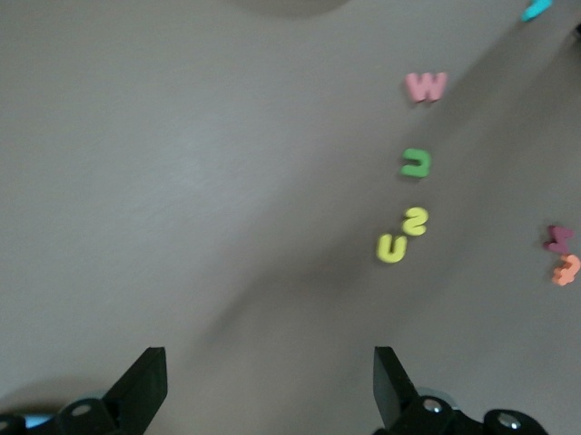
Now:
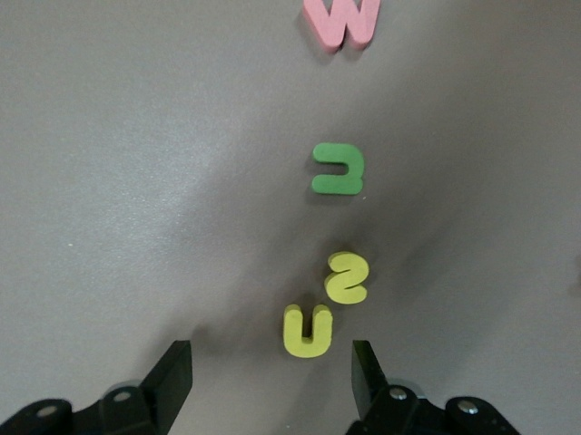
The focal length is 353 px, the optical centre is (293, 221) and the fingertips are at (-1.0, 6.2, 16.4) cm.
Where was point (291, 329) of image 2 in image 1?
[382, 246]
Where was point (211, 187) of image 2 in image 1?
[334, 168]
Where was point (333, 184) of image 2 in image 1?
[412, 170]
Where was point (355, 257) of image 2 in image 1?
[421, 209]
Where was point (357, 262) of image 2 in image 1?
[422, 212]
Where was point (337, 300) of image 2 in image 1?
[408, 233]
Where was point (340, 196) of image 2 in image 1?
[415, 177]
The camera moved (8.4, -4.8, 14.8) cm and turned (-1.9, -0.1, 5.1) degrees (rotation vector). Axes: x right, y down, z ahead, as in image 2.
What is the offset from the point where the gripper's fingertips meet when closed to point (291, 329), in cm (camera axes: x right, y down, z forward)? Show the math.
Same point in image 1: (382, 246)
Lens distortion: small
Without the rotation = (382, 246) rotated by (1.9, 0.1, -5.1) degrees = (384, 226)
Shift in y = 226 − 329 = -103 px
Pixels from centre = 226 − 221 = 5 px
Depth = (focal length × move down − pixels from centre × move ahead) / shift = (353 × (-4.8) − 5 × 14.8) / (-103) = (-1694.4 − 74) / (-103) = -1768.4 / (-103) = 17.2 cm
Right of the camera = (x − centre x) × depth / focal length = (291 − 293) × 17.2 / 353 = -0.1 cm
Down from the camera = (y − centre y) × depth / focal length = (329 − 221) × 17.2 / 353 = 5.3 cm
Offset = (right, down, depth) − fingertips = (-0.1, 5.3, 17.2) − (-1.0, 6.2, 16.4) = (0.9, -0.9, 0.8) cm
Would closing now pinch that exact spot? maybe
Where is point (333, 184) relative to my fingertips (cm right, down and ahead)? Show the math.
Same point in image 1: (412, 170)
Lens distortion: small
Without the rotation = (412, 170) rotated by (1.9, 0.1, -5.1) degrees = (408, 147)
Shift in x = 408 − 333 = 75 px
Pixels from centre = 408 − 293 = 115 px
Depth = (focal length × move right − pixels from centre × move ahead) / shift = (353 × 8.4 − 115 × 14.8) / 75 = (2965.2 − 1702) / 75 = 1263.2 / 75 = 16.8 cm
Right of the camera = (x − centre x) × depth / focal length = (333 − 293) × 16.8 / 353 = 1.9 cm
Down from the camera = (y − centre y) × depth / focal length = (184 − 221) × 16.8 / 353 = -1.8 cm
Offset = (right, down, depth) − fingertips = (1.9, -1.8, 16.8) − (-1.0, 6.2, 16.4) = (2.9, -8.0, 0.4) cm
Would closing now pinch that exact spot? no
